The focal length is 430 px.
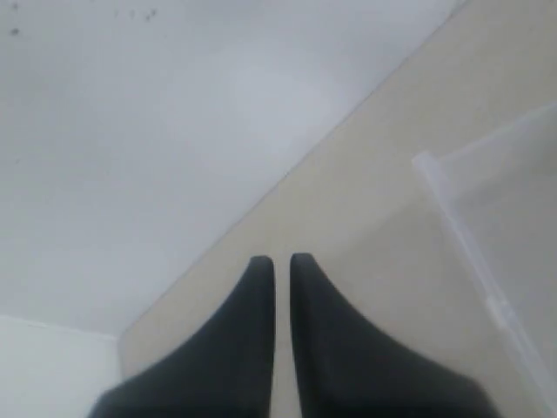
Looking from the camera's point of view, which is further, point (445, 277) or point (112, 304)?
point (112, 304)

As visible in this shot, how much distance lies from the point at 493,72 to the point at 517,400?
0.346 m

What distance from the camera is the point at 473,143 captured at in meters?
0.482

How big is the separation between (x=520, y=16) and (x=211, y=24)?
37.0 cm

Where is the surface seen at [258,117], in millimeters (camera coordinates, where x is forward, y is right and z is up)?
(497, -21, 83)

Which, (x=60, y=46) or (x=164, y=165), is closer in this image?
(x=60, y=46)

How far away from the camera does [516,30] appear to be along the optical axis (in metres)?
0.508

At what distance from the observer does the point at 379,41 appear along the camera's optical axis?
0.485 metres

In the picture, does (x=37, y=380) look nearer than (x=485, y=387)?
No

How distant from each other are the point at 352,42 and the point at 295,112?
0.100m

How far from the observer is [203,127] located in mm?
479

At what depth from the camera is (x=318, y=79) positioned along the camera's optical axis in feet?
1.608

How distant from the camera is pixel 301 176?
639 mm

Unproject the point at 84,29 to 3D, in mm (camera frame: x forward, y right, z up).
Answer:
(374, -166, 139)

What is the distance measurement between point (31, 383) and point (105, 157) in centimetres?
37.4

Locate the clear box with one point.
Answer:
(488, 200)

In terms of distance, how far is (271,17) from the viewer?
419 millimetres

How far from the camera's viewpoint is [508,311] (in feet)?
1.316
